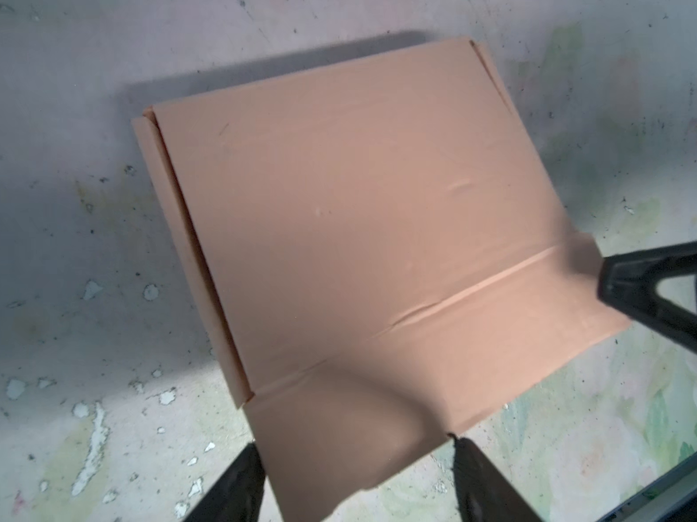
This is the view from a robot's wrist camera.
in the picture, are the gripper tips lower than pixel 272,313 yes
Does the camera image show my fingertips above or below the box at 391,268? below
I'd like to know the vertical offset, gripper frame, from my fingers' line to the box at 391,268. 3.7 cm up
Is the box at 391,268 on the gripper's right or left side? right
